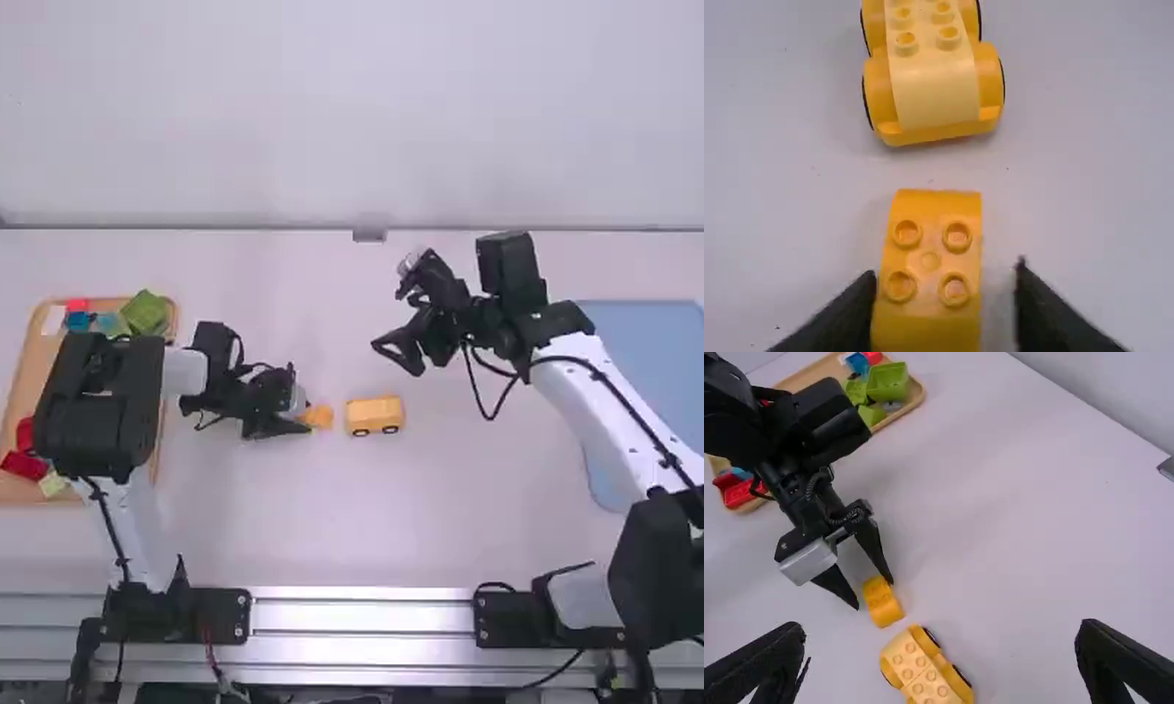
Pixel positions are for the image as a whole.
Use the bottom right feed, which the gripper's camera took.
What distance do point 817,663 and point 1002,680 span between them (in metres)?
0.20

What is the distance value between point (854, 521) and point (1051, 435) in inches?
12.10

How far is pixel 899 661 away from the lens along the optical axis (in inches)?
10.62

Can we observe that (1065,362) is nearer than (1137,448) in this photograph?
No

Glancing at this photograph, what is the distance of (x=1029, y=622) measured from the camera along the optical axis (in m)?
0.30

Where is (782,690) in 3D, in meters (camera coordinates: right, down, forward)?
(-0.046, 0.046, 0.083)

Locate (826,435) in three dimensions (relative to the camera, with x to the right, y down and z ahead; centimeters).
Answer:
(-10.6, -9.0, 26.6)

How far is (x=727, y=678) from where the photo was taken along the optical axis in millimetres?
63

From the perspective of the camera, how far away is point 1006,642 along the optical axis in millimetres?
300

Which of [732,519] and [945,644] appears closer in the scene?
[945,644]

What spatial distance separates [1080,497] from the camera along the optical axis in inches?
14.27

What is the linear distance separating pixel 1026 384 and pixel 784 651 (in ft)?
1.69

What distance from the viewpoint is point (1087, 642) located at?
3.45 inches

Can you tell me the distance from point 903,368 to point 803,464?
0.972 ft

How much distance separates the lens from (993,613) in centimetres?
31.6

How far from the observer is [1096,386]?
0.43 m

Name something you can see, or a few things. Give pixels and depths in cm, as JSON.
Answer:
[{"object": "tan tray", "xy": [916, 401], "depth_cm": 48.2}]

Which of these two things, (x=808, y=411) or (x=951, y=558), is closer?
(x=808, y=411)
